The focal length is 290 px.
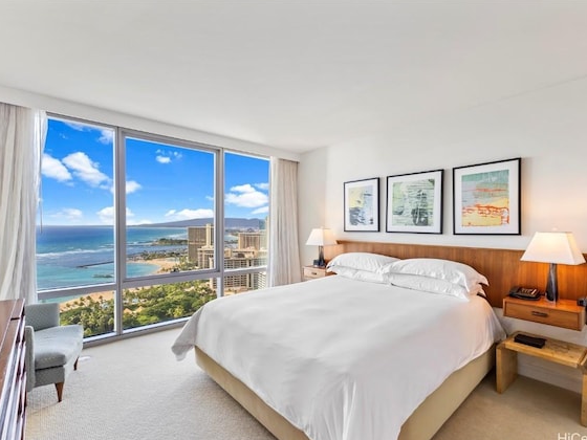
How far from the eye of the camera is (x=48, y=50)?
7.29 feet

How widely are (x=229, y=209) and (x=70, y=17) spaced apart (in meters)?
2.91

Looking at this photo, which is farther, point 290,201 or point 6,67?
point 290,201

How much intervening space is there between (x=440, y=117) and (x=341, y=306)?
2.44 meters

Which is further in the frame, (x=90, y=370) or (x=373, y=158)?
(x=373, y=158)

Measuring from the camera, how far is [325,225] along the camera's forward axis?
4713mm

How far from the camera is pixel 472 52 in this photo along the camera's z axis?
80.9 inches

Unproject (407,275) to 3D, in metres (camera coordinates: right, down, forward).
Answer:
(1.20, 0.58, 3.00)

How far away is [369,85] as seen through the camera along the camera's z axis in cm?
260

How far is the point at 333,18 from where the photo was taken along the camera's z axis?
1760mm

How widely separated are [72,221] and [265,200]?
2.53 meters

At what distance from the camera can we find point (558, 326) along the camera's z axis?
2153mm

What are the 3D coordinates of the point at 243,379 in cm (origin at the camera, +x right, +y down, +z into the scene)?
(-33, 108, 199)

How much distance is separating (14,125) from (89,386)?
2492 millimetres

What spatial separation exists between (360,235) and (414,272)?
4.32 ft

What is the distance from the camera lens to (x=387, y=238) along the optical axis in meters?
3.80

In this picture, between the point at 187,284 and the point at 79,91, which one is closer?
the point at 79,91

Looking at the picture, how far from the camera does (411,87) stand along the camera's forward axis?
262cm

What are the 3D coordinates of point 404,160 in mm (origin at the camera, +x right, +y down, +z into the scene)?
(1402, -745, 3622)

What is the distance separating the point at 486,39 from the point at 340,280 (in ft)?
8.47

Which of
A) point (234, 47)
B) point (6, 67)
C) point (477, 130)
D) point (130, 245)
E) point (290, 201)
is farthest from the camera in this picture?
point (290, 201)

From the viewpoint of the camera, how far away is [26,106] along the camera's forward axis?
116 inches

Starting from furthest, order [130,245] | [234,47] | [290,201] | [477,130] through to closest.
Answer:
[290,201] → [130,245] → [477,130] → [234,47]
